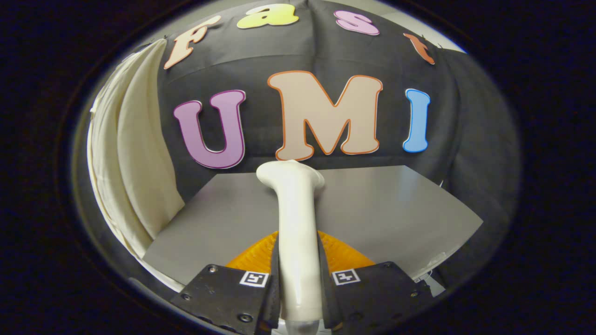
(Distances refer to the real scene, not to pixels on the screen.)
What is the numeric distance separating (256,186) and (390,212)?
9.61 inches

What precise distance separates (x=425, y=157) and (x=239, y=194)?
0.713 m

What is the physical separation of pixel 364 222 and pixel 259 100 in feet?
1.444

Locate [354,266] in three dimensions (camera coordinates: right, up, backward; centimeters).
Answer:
(3.3, -6.7, -7.4)

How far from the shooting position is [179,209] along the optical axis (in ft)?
0.665

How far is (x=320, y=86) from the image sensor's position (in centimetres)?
37.8

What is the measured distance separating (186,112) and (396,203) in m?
0.661

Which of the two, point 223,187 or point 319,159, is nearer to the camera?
point 223,187

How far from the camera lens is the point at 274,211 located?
21.3 cm

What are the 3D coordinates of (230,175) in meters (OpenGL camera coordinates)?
(-0.181, -0.005, -0.359)

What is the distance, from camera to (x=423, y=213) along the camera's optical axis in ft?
0.565

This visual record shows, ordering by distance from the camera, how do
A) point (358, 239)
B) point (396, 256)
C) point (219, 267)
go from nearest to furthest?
point (219, 267) → point (396, 256) → point (358, 239)

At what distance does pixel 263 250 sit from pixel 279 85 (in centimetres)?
45.3

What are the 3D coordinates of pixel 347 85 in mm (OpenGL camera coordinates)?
(141, 309, -379)

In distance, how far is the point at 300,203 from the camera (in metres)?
0.149

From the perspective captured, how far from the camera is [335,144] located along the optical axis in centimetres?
47.6

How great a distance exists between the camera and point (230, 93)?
1.202 ft

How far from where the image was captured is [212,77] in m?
0.328

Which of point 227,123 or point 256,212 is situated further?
point 227,123

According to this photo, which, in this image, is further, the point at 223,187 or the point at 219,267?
the point at 223,187

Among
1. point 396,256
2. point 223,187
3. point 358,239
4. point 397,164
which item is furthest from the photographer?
point 397,164

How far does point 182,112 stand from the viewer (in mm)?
379

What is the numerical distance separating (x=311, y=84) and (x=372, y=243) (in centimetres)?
45.7
